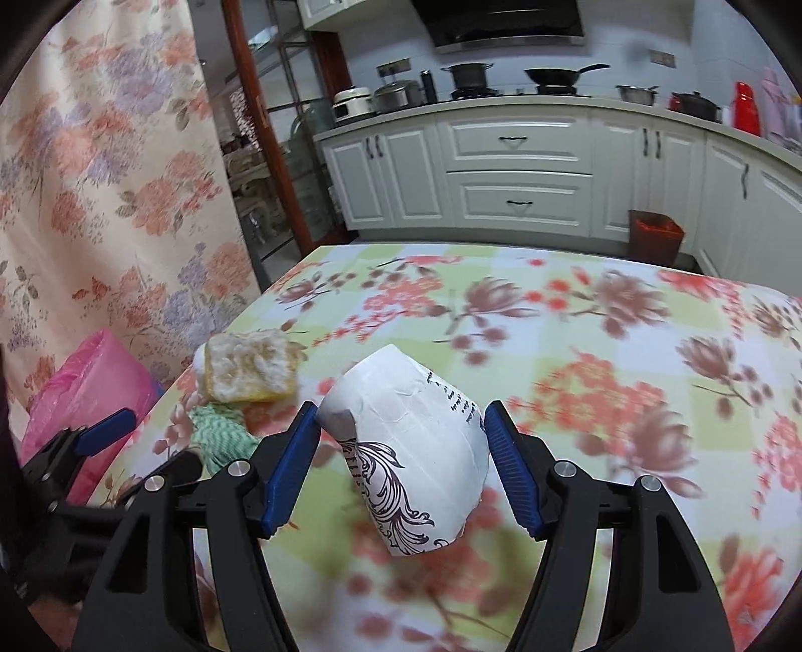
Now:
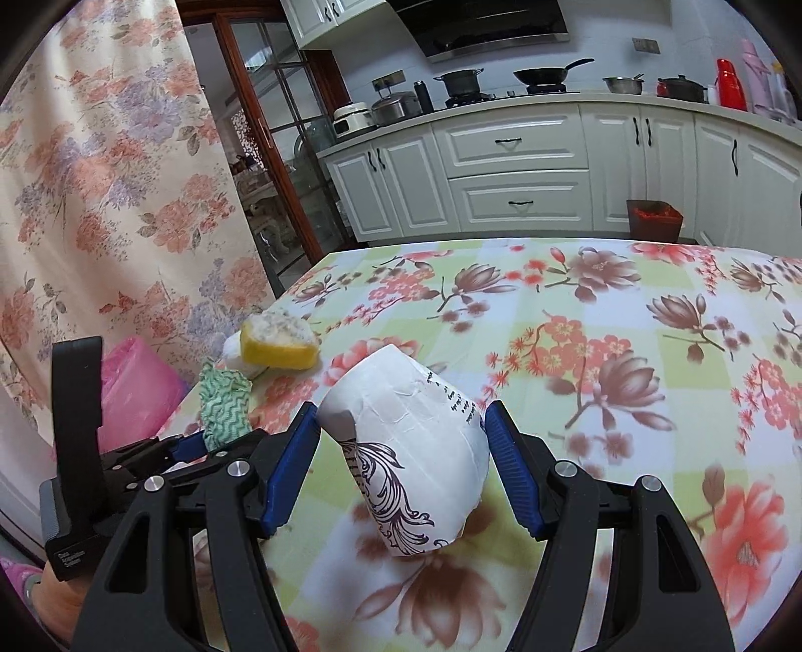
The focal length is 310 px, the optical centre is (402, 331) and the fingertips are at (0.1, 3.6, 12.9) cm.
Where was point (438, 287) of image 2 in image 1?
[446, 302]
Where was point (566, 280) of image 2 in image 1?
[592, 308]
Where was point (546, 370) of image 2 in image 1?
[576, 423]
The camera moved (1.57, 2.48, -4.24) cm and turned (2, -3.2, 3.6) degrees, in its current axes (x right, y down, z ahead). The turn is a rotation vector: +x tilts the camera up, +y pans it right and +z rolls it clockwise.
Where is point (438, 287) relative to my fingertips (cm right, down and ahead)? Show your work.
In image 1: (446, 302)
Lens distortion: small
Corrected for the turn = (446, 302) rotated by (-2, 3.2, -3.6) degrees = (462, 309)
Disparity in x = 462 - 438 = 24 px
Pixels from centre = 462 - 402 = 60 px
Depth = (focal length × move right - pixels from centre × move ahead) / disparity = (310 × 1.57 - 60 × (-4.24)) / 24 = (486.7 - (-254.4)) / 24 = 741.1 / 24 = 30.9 cm
Right of the camera = (x - centre x) × depth / focal length = (438 - 402) × 30.9 / 310 = 3.6 cm
Down from the camera = (y - centre y) × depth / focal length = (287 - 331) × 30.9 / 310 = -4.4 cm
From the fingertips = (right, down, depth) - fingertips = (3.6, -4.4, 30.9) - (0.1, 3.6, 12.9) = (3.5, -8.0, 18.0) cm
Between the fingers? no
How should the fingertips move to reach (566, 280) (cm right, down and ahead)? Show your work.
In image 1: (592, 308)
Lens distortion: too large to triangulate
Estimated depth ≈ 24.6 cm
Right of the camera ≈ 14.5 cm
Down from the camera ≈ -4.6 cm
From the fingertips = (right, down, depth) - fingertips = (14.5, -4.6, 24.6) - (0.1, 3.6, 12.9) = (14.4, -8.2, 11.7) cm
Between the fingers? no
